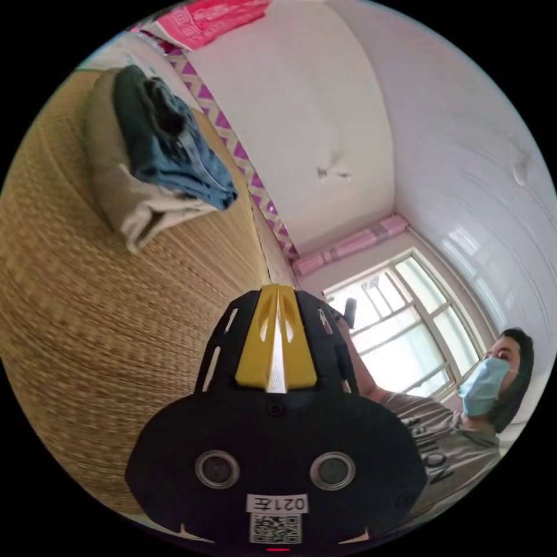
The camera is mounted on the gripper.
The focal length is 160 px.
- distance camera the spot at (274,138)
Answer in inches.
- 55.1 in
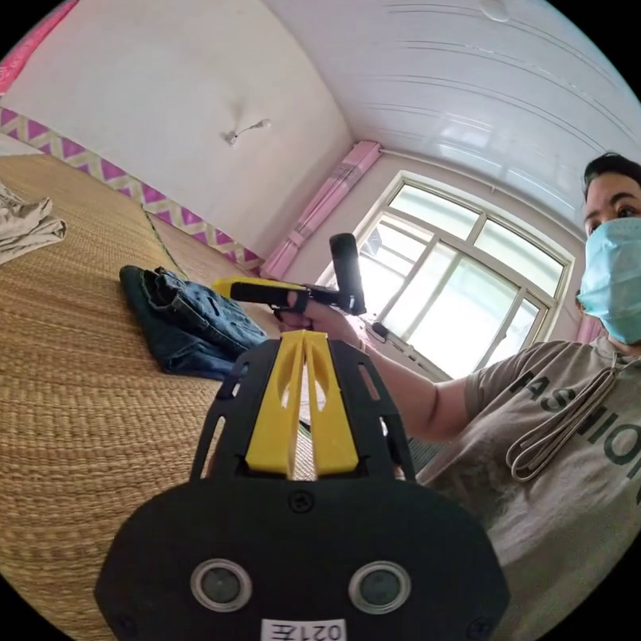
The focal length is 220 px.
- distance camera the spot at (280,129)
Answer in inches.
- 68.5 in
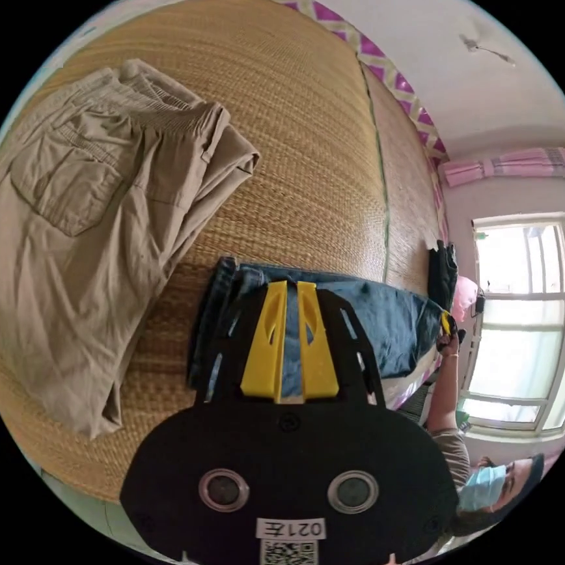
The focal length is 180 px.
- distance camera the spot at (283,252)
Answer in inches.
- 9.9 in
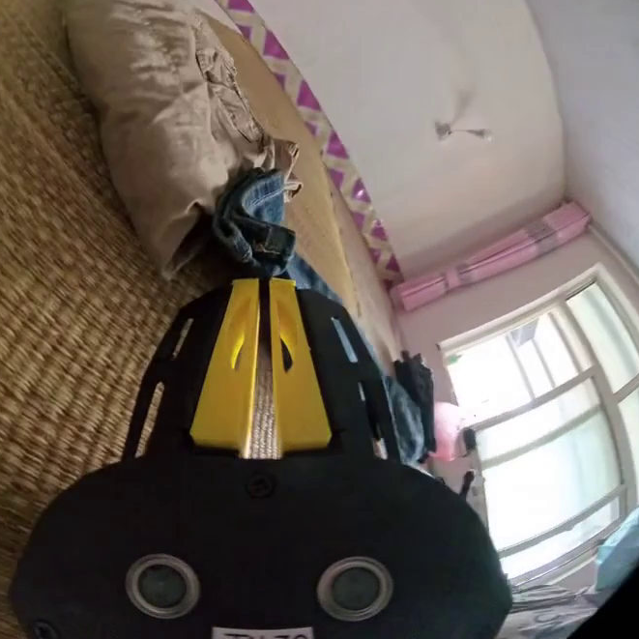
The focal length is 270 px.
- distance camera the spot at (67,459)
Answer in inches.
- 3.7 in
